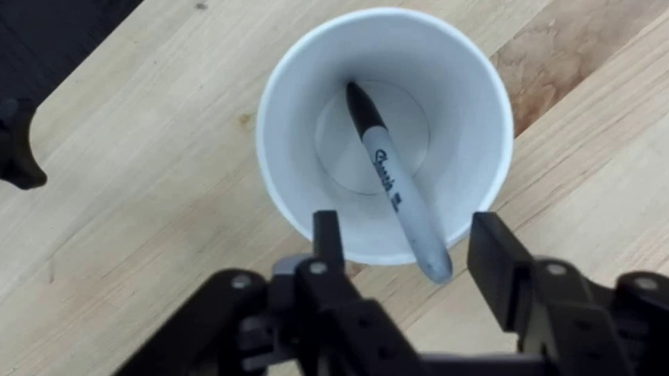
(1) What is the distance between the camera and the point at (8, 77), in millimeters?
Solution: Somewhere near 1177 mm.
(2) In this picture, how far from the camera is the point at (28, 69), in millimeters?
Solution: Roughly 1173 mm from the viewpoint.
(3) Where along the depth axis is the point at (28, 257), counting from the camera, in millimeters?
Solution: It's 298 mm away.
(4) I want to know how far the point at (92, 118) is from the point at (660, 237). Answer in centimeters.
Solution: Best guess: 32.3 cm.
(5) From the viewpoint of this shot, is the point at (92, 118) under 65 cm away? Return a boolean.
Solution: true
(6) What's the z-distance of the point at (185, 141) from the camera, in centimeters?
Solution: Around 28.7 cm.
